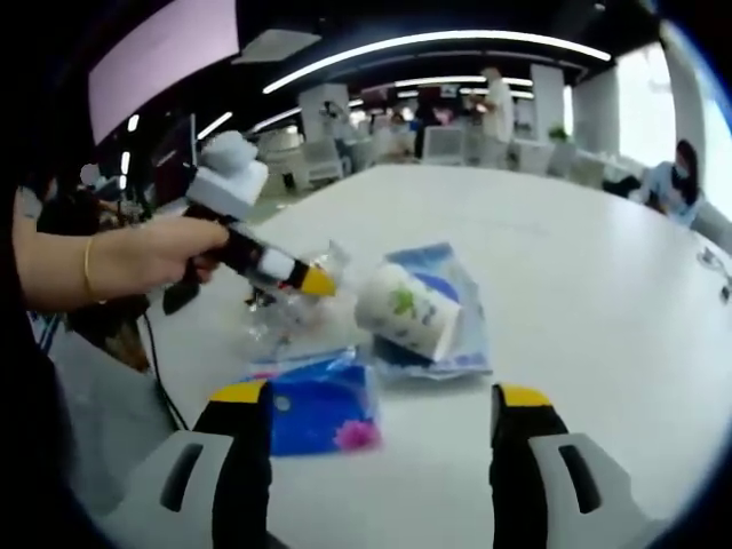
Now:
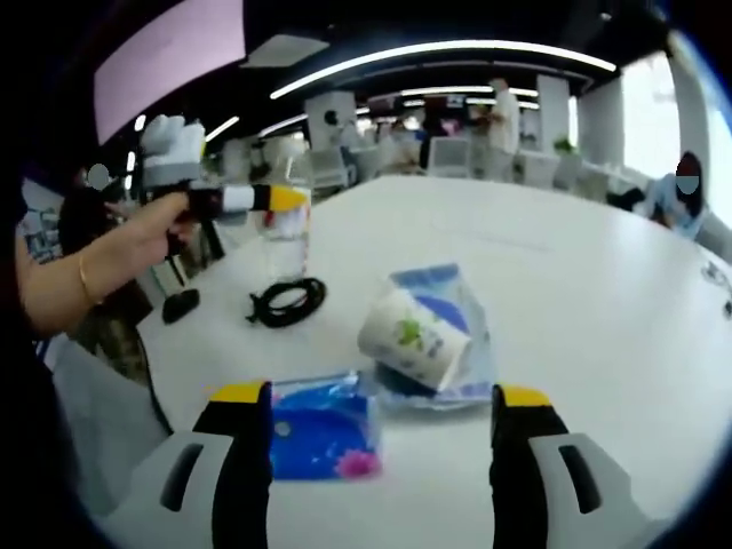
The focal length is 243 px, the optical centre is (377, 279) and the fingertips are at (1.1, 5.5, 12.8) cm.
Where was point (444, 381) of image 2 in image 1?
[438, 350]
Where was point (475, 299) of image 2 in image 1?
[468, 276]
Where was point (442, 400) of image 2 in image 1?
[437, 370]
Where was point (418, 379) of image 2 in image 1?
[412, 348]
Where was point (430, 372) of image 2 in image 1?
[424, 340]
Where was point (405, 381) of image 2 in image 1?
[401, 351]
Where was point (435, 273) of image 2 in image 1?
[428, 252]
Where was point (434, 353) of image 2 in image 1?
[427, 321]
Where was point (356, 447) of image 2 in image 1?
[354, 418]
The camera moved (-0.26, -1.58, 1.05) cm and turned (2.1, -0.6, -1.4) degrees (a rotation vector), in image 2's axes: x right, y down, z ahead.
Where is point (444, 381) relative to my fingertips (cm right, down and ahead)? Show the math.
In image 1: (438, 350)
Lens distortion: too large to triangulate
Depth ≈ 18.5 cm
Right of the camera ≈ 5.6 cm
Down from the camera ≈ 8.6 cm
From the fingertips = (right, down, depth) − fingertips = (5.6, 8.6, 18.5) − (1.1, 5.5, 12.8) = (4.5, 3.1, 5.7) cm
Between the fingers? no
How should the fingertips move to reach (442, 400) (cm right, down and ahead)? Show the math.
In image 1: (437, 370)
Lens distortion: too large to triangulate
Depth ≈ 17.9 cm
Right of the camera ≈ 5.3 cm
Down from the camera ≈ 10.1 cm
From the fingertips = (right, down, depth) − fingertips = (5.3, 10.1, 17.9) − (1.1, 5.5, 12.8) = (4.2, 4.6, 5.1) cm
Between the fingers? no
